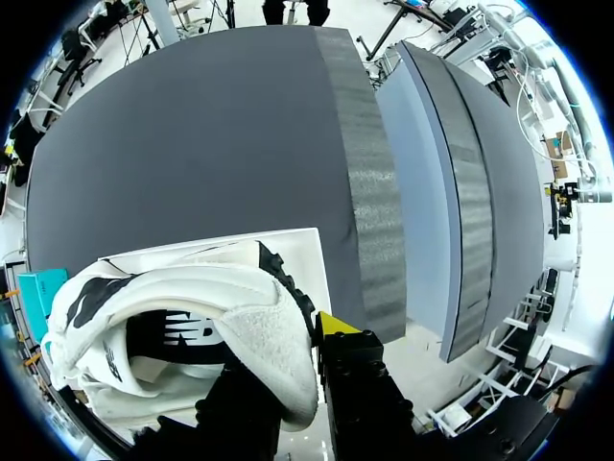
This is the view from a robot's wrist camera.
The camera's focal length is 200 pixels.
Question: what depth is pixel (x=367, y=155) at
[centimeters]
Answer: around 42.0 centimeters

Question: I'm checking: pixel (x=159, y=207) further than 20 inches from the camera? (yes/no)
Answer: no

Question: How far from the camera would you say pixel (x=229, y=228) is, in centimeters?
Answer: around 37.6 centimeters

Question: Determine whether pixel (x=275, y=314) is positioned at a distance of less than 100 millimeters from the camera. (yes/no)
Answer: yes

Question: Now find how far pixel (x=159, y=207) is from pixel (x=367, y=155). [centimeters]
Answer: around 47.4 centimeters

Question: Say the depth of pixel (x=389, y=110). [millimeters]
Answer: around 715 millimeters

